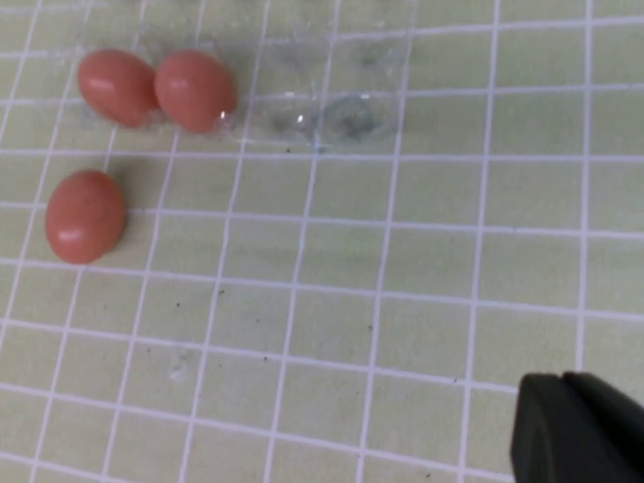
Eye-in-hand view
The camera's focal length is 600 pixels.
viewer distance to the tray seen at 342,115 (cm) = 35.4
viewer distance to the surface at 111,130 (cm) = 40.1
viewer distance to the surface at 192,67 (cm) = 33.7
viewer distance to the surface at 496,253 (cm) = 30.7
viewer distance to the surface at 457,434 (cm) = 29.4
viewer distance to the surface at 572,332 (cm) = 28.8
depth reading for the surface at 454,178 (cm) = 32.4
the surface at 93,169 camera range (cm) = 39.9
